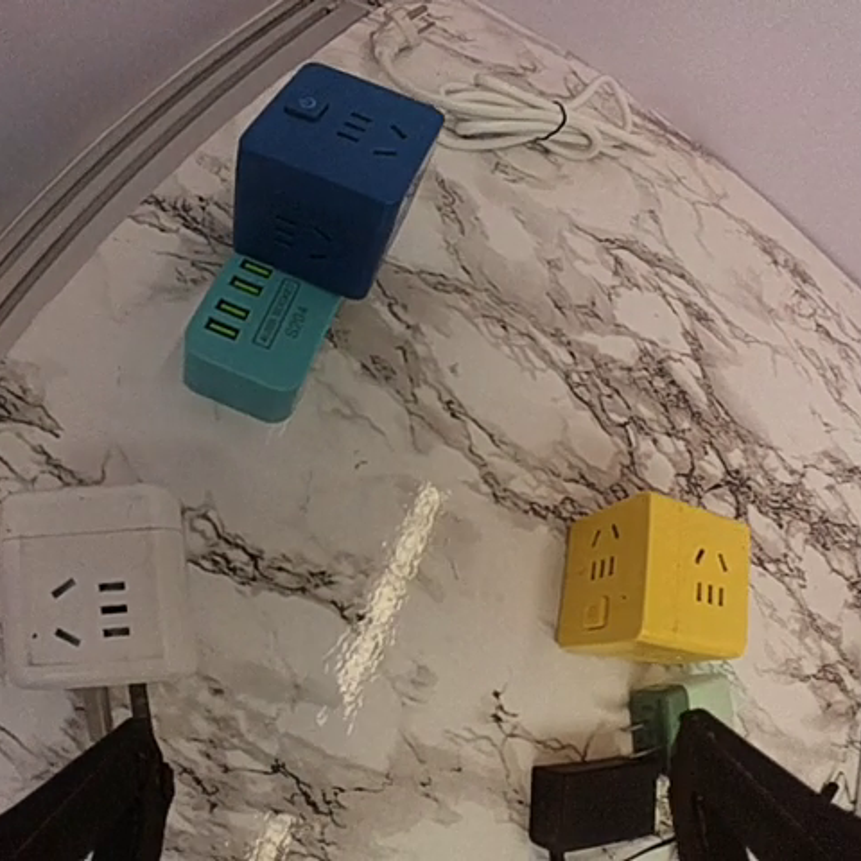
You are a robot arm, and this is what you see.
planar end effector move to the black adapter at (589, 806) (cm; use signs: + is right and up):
[7, -13]
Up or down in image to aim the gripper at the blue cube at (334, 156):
up
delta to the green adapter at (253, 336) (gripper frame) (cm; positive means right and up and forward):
[-6, 3, 15]
